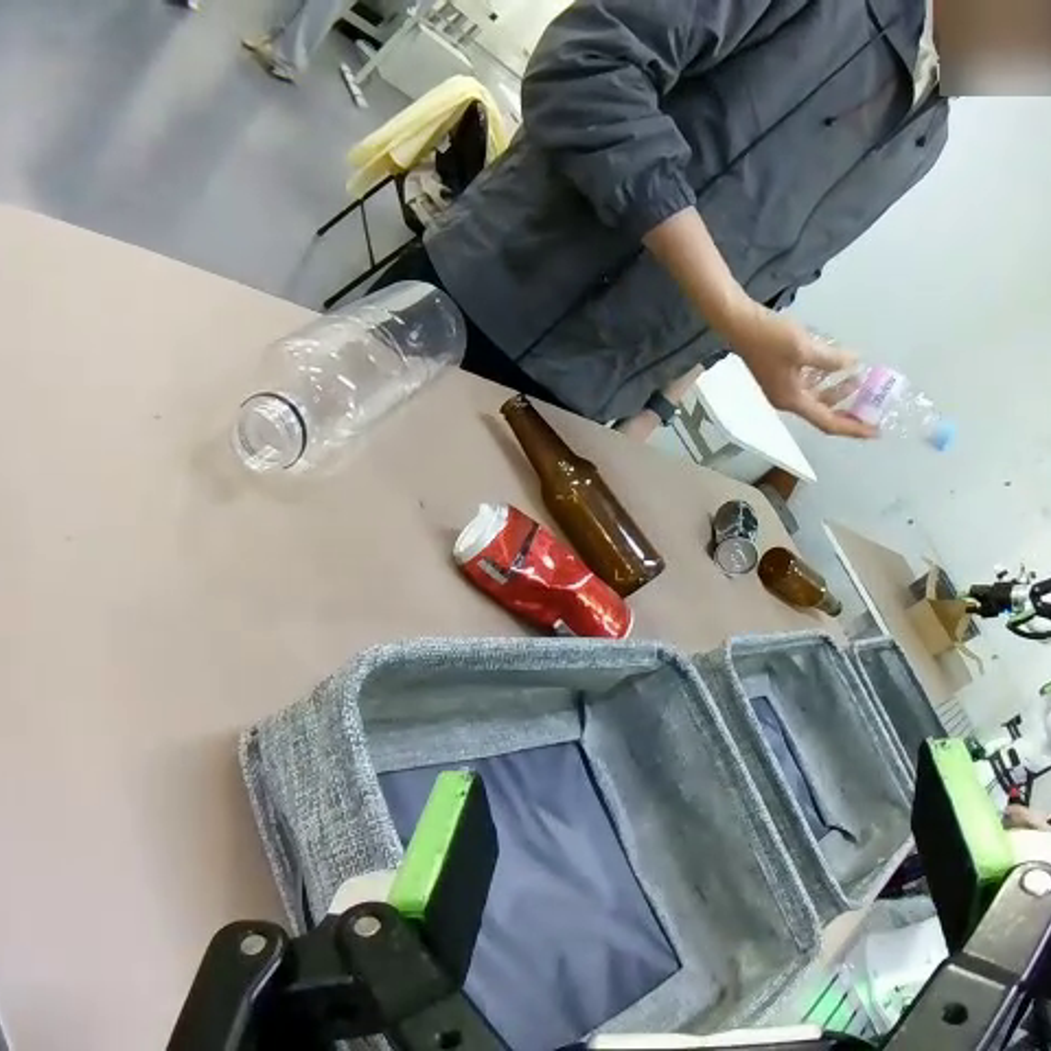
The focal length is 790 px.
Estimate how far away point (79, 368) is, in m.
0.333
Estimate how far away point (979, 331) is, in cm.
398.3
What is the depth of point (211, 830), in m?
0.277
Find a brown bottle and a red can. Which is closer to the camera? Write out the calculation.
Brown bottle: pixel (579, 498), depth ≈ 62.7 cm
Red can: pixel (511, 557), depth ≈ 49.8 cm
Compare the depths: 49.8 < 62.7
Answer: red can
